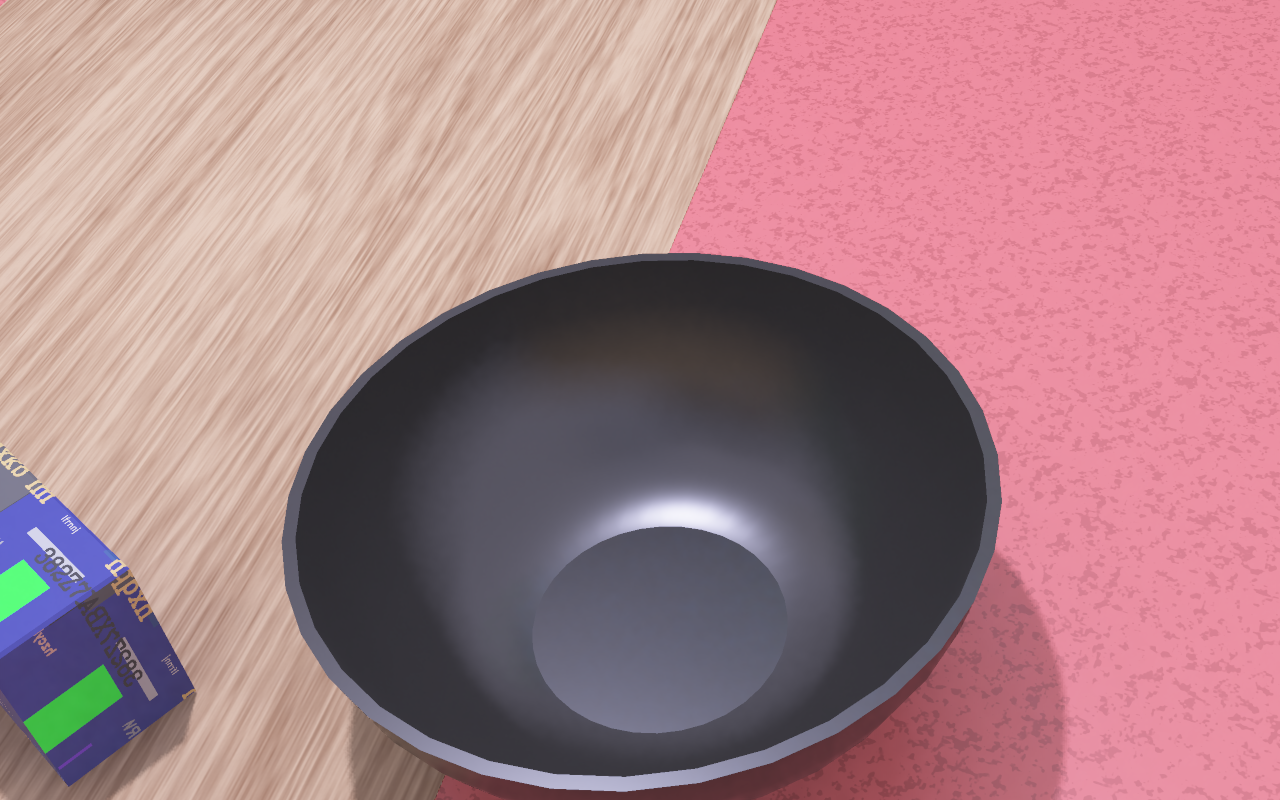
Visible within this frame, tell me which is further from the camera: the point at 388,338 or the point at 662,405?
the point at 388,338

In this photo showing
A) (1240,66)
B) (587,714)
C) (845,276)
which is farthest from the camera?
(1240,66)

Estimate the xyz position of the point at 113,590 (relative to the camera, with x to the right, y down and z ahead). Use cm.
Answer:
(-11.8, 4.3, 32.6)

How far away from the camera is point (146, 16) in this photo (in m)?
0.620

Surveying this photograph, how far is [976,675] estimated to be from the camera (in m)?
0.339

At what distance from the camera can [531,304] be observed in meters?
0.373

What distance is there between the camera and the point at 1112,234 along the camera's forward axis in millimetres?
449

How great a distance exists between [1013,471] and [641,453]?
0.098m

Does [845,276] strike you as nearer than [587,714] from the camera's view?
No

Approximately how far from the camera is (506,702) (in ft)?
1.115

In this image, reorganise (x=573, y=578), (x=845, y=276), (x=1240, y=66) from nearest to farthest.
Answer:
(x=573, y=578) < (x=845, y=276) < (x=1240, y=66)

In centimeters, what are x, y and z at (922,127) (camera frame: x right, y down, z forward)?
(9.7, -9.3, 50.1)

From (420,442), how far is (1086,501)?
0.170m

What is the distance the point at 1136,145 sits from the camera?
48.0 centimetres

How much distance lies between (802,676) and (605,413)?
9.0 cm

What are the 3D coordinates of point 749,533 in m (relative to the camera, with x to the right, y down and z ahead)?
(0.028, 0.034, 0.371)

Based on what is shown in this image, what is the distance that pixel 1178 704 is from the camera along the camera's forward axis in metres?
0.328

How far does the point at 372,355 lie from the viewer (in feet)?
1.458

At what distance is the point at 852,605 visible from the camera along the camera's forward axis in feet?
1.132

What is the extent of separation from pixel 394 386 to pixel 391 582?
48mm

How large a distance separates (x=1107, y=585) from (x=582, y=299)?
148mm

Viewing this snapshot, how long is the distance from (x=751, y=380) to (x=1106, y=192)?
0.523 feet
